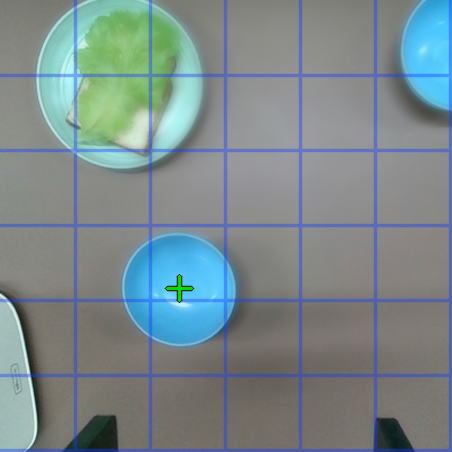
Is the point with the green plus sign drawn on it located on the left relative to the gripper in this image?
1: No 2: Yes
2
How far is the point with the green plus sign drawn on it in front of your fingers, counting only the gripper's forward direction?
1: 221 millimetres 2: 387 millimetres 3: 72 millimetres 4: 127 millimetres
2
